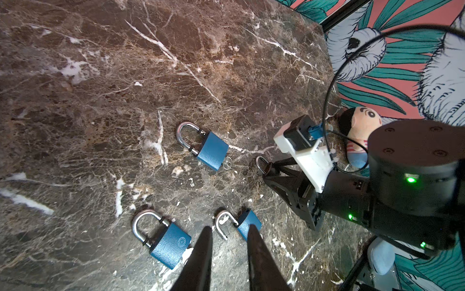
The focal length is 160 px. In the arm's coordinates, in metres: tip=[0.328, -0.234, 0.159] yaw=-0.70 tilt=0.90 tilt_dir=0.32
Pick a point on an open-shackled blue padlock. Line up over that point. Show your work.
Open-shackled blue padlock: pixel (245, 217)
Where the gripper would land: (163, 209)
Gap right in the image ≈ 0.123 m
Gap up in the image ≈ -0.018 m
Image right, in the arm's axes = (cos(yaw), sin(yaw)) = (cos(-0.70), sin(-0.70)) = (0.765, -0.644)
Image up, in the arm's axes = (-sin(yaw), cos(yaw)) = (0.644, 0.765)
Move = gap right · image right + gap up · image up = 0.123 · (0.765, -0.644) + (-0.018) · (0.644, 0.765) = (0.083, -0.093) m
Target = tip + move = (0.328, -0.234) + (0.083, -0.093) = (0.411, -0.327) m
Distance to move = √(0.083² + (-0.093)²) = 0.125 m
Already lined up (within 0.02 m)? 0.125 ≥ 0.02, so no
